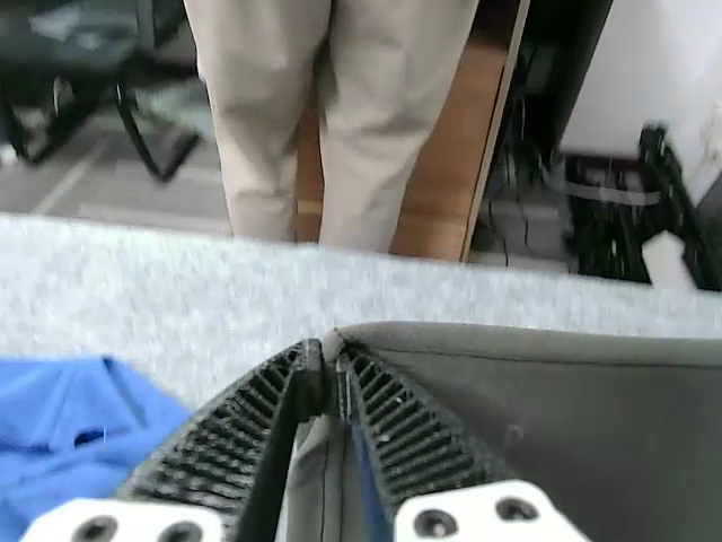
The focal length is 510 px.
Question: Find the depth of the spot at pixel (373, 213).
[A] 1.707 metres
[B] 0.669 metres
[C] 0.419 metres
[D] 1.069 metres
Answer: [B] 0.669 metres

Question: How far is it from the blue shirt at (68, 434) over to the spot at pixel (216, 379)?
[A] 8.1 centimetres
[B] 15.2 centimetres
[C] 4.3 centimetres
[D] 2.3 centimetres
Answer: [A] 8.1 centimetres

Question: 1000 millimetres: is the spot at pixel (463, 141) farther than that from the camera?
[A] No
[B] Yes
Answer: [A] No

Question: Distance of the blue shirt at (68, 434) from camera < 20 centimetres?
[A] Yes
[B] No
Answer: [B] No

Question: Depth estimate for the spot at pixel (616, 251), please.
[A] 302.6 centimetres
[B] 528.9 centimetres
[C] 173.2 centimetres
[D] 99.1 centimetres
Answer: [D] 99.1 centimetres

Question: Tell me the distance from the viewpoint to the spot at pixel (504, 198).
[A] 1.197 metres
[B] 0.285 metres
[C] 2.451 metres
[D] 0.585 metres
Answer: [A] 1.197 metres

